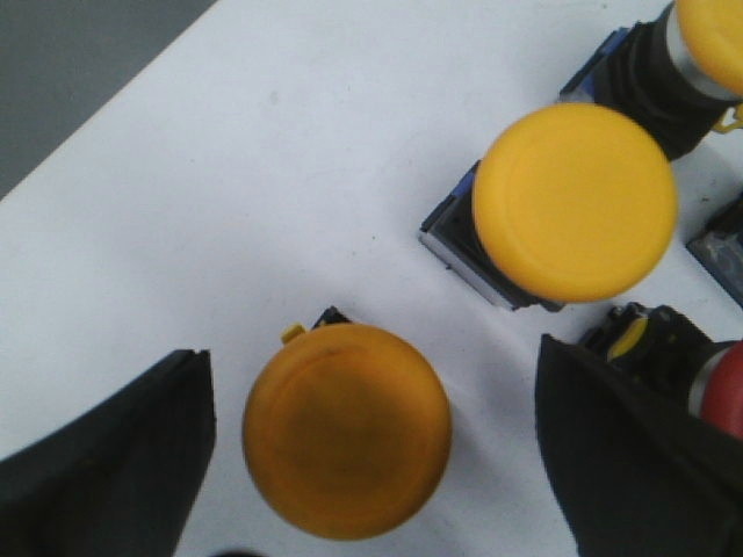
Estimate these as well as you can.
How wide does the yellow button located at (574, 196) measure? Round it.
4 centimetres
